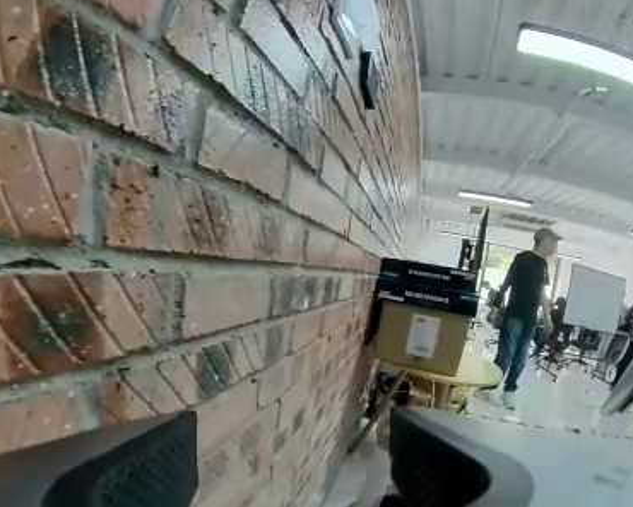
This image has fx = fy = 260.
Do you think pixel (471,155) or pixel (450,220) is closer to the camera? pixel (471,155)
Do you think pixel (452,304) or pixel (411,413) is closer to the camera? pixel (411,413)
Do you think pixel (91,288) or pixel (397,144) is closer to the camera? pixel (91,288)
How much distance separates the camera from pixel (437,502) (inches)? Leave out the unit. 2.5
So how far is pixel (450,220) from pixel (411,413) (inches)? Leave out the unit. 226.7
